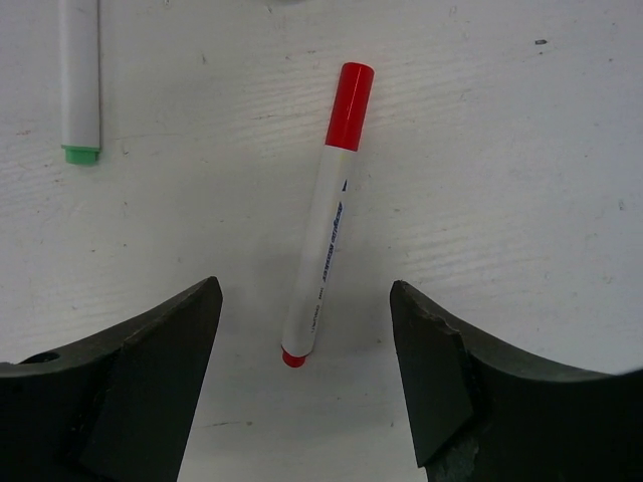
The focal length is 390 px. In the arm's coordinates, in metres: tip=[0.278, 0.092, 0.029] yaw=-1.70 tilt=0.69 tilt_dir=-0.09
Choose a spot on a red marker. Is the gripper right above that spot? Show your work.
Red marker: at (327, 226)
Going straight down, the gripper lands at: (307, 281)
Gap right in the picture ≈ 0.007 m
Gap up in the picture ≈ 0.023 m
Picture right, in the arm's axes = (cos(yaw), sin(yaw)) = (cos(-1.70), sin(-1.70)) = (-0.129, -0.992)
Picture up, in the arm's axes = (-sin(yaw), cos(yaw)) = (0.992, -0.129)
Move = gap right · picture right + gap up · picture up = 0.007 · (-0.129, -0.992) + 0.023 · (0.992, -0.129) = (0.022, -0.010) m
Goal = tip + move = (0.278, 0.092) + (0.022, -0.010) = (0.300, 0.082) m
Length of the move = √(0.022² + (-0.010)²) = 0.024 m
Lined up (within 0.02 m)? 0.024 ≥ 0.02, so no
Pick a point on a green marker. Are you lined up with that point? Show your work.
Green marker: at (79, 81)
Going straight down, the gripper lands at: (307, 281)
Gap right in the picture ≈ -0.088 m
Gap up in the picture ≈ 0.077 m
Picture right, in the arm's axes = (cos(yaw), sin(yaw)) = (cos(-1.70), sin(-1.70)) = (-0.129, -0.992)
Picture up, in the arm's axes = (-sin(yaw), cos(yaw)) = (0.992, -0.129)
Move = gap right · picture right + gap up · picture up = -0.088 · (-0.129, -0.992) + 0.077 · (0.992, -0.129) = (0.088, 0.077) m
Goal = tip + move = (0.278, 0.092) + (0.088, 0.077) = (0.366, 0.169) m
Length of the move = √(0.088² + 0.077²) = 0.117 m
Lined up (within 0.02 m)? 0.117 ≥ 0.02, so no
